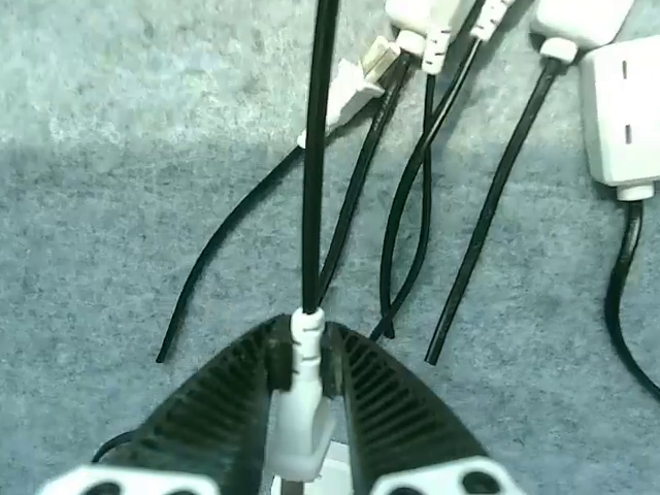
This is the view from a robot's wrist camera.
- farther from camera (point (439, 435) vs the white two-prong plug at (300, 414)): The white two-prong plug at (300, 414).
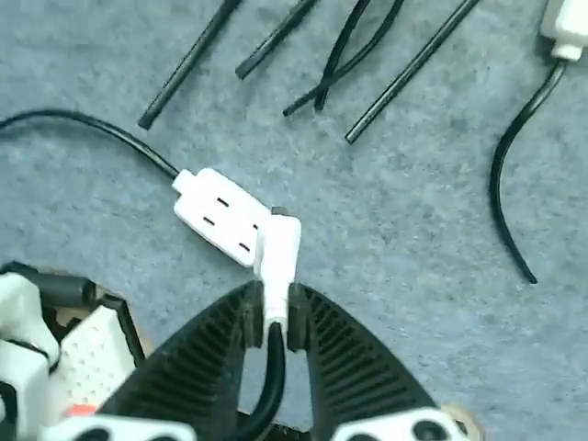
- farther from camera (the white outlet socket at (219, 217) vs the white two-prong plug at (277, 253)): The white outlet socket.
